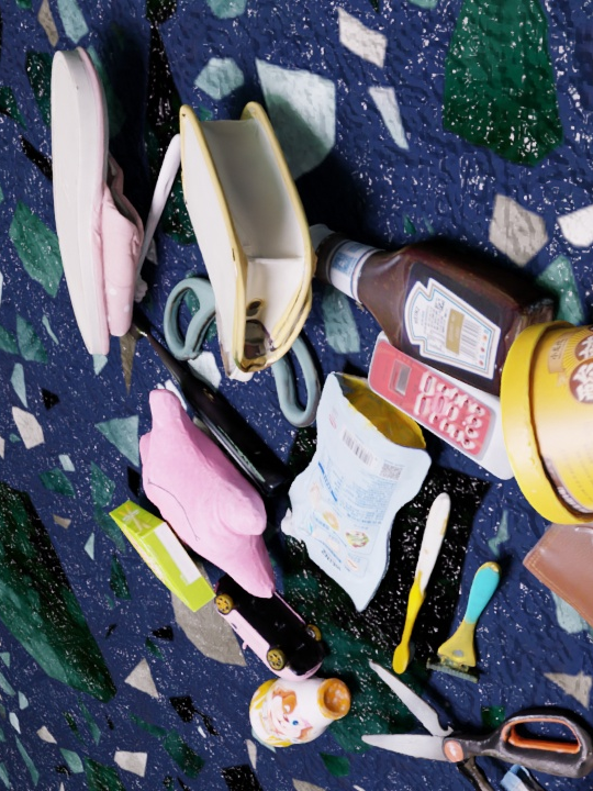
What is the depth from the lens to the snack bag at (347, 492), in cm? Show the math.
Edge pixels: (332, 373), (364, 609)
Real span parallel to the image plane ≈ 18.7 cm
Span in pixels = √((364 - 332)² + (609 - 373)²) = 238 px
Focal length ≈ 1010 px
Depth = focal length × real span / span in pixels = 1010 × 18.7 / 238 = 79.4 cm
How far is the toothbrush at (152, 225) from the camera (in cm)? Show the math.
Edge pixels: (179, 136), (134, 298)
Real span parallel to the image plane ≈ 13.9 cm
Span in pixels = √((179 - 134)² + (298 - 136)²) = 168 px
Depth = focal length × real span / span in pixels = 1010 × 13.9 / 168 = 83.6 cm
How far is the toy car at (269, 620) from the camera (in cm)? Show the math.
Edge pixels: (217, 582), (318, 669)
Real span parallel to the image plane ≈ 12.1 cm
Span in pixels = √((318 - 217)² + (669 - 582)²) = 133 px
Depth = focal length × real span / span in pixels = 1010 × 12.1 / 133 = 91.9 cm
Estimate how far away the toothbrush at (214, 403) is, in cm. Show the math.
Edge pixels: (133, 320), (285, 493)
Real span parallel to the image plane ≈ 20.1 cm
Span in pixels = √((285 - 133)² + (493 - 320)²) = 230 px
Depth = focal length × real span / span in pixels = 1010 × 20.1 / 230 = 88.3 cm
